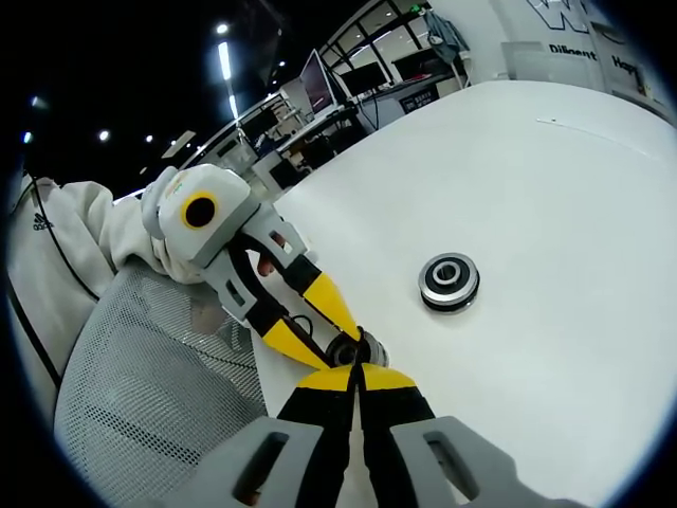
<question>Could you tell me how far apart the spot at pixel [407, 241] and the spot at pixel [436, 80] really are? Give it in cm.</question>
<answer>The actual distance between the spot at pixel [407, 241] and the spot at pixel [436, 80] is close to 240.3 centimeters.</answer>
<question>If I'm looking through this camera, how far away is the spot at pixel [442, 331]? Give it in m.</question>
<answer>The spot at pixel [442, 331] has a depth from the camera of 0.132 meters.</answer>
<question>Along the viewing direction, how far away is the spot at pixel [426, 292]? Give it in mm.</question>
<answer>In this image, the depth of the spot at pixel [426, 292] is roughly 139 millimeters.</answer>
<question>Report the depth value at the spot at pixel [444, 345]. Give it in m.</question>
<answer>The range from the camera to the spot at pixel [444, 345] is 0.125 meters.</answer>
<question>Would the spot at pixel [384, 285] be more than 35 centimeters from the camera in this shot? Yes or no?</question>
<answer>No.</answer>
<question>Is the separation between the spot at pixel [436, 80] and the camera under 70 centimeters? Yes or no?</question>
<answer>No.</answer>
